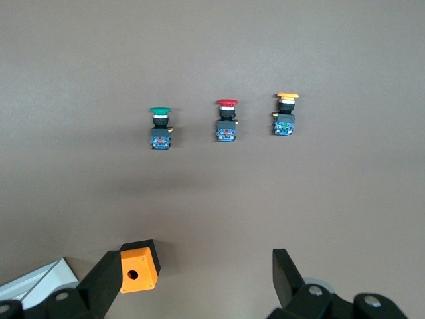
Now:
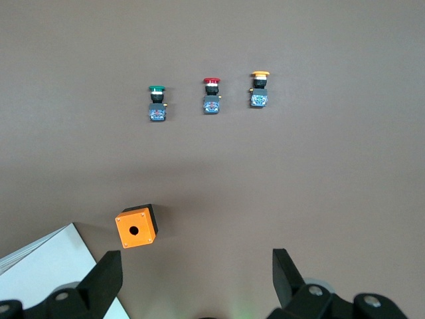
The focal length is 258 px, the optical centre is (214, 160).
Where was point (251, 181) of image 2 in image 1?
[269, 218]
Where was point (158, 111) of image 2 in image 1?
[162, 138]
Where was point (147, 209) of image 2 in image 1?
[148, 248]
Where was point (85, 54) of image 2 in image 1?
[73, 65]
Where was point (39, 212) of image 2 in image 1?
[25, 245]
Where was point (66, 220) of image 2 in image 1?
[56, 254]
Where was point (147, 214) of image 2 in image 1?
[149, 256]
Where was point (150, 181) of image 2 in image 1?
[152, 214]
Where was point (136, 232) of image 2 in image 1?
[135, 277]
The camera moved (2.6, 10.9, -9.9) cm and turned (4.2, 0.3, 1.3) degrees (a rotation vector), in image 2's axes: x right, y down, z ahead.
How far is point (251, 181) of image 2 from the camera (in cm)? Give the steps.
In image 1: (269, 218)
Lens distortion: small
Without the rotation = (269, 218) rotated by (-4.2, -0.3, -1.3) degrees = (270, 237)
Shift in y = 237 - 181 = 56 px
Pixels from centre = 237 - 160 = 77 px
Depth = (focal length * move down - pixels from centre * move ahead) / shift = (258 * 10.9 - 77 * (-9.9)) / 56 = (2812.2 - (-762.3)) / 56 = 3574.5 / 56 = 63.8 cm
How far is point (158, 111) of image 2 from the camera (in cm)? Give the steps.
In image 1: (162, 138)
Lens distortion: small
Without the rotation = (162, 138) rotated by (-4.2, -0.3, -1.3) degrees = (161, 158)
Shift in y = 158 - 111 = 47 px
Pixels from centre = 158 - 160 = -2 px
Depth = (focal length * move down - pixels from centre * move ahead) / shift = (258 * 10.9 - (-2) * (-9.9)) / 47 = (2812.2 - 19.8) / 47 = 2792.4 / 47 = 59.4 cm
